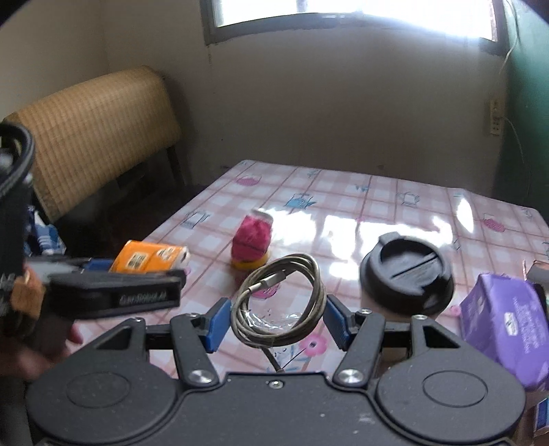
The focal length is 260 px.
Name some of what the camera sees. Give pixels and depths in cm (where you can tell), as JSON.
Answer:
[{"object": "black lid", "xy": [407, 271], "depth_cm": 18.4}, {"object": "purple pack", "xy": [508, 323]}, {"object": "yellow tape roll", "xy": [249, 264]}, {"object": "coiled grey cable", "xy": [280, 302]}]

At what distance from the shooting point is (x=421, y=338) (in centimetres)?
7.0

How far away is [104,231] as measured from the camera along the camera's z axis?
977 mm

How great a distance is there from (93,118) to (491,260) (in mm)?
1219

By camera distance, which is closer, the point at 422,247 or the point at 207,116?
the point at 422,247

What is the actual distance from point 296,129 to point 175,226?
0.841 meters

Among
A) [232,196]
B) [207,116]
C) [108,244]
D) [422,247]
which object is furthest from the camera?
[207,116]

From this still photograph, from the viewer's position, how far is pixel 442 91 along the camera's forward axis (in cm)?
76.9

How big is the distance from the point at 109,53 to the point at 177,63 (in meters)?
0.589

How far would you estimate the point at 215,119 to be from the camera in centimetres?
117.0

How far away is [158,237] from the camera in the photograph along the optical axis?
456 mm

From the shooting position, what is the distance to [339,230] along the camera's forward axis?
0.429 m

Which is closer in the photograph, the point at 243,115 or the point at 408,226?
the point at 408,226

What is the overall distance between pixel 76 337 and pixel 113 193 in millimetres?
1203

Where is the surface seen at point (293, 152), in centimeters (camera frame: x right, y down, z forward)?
(8.1, -42.6, 117.3)

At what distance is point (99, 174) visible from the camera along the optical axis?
2.525 ft

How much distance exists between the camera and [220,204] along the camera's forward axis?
534 mm

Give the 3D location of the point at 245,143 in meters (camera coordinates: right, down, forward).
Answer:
(-0.155, -0.493, 1.212)
